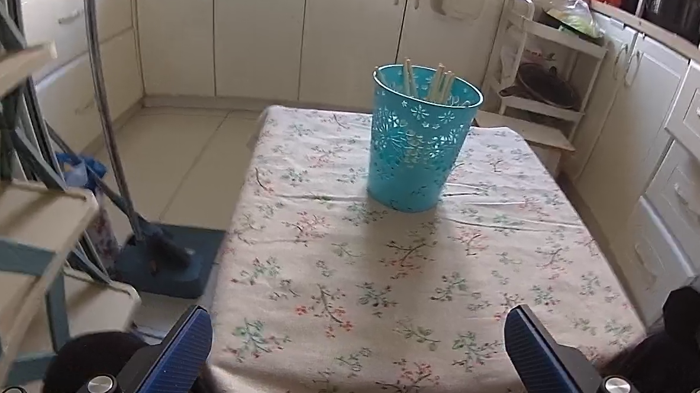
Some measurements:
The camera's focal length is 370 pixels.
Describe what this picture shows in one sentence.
A turquoise perforated basket holding some light-coloured sticks stands on a table with a floral cloth, in a kitchen with white cabinets, with two gripper fingers at the bottom edge.

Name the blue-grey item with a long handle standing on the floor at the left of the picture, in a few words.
a long-handled dustpan

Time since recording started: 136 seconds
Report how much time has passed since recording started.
136 seconds have passed since recording started.

Compute the norm of the vector from the floral-cloth tabletop seen at (x=394, y=295) to the turquoise perforated plastic basket seen at (x=421, y=142).
about 170 mm

At what distance from the camera does the turquoise perforated plastic basket seen at (x=421, y=142) appear?
about 399 mm

How wide do my fingers need to spread to hold the turquoise perforated plastic basket seen at (x=421, y=142)?
about 114 mm

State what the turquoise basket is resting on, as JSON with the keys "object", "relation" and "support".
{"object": "turquoise basket", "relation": "on", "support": "table covered with a floral cloth"}

